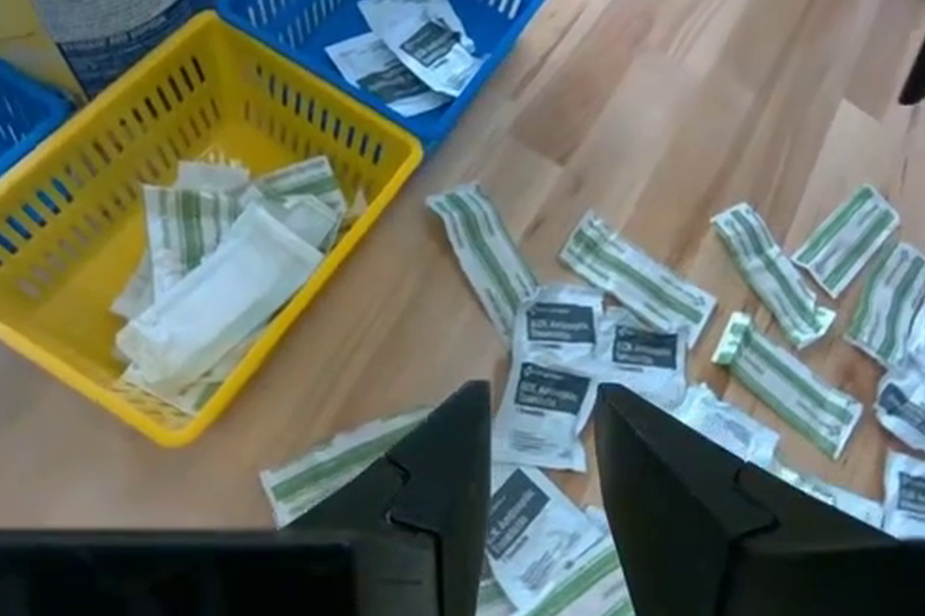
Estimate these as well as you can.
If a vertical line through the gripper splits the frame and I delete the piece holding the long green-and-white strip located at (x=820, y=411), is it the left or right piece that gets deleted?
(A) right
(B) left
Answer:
A
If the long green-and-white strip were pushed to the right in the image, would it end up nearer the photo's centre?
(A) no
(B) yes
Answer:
A
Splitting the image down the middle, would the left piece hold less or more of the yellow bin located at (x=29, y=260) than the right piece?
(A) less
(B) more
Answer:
B
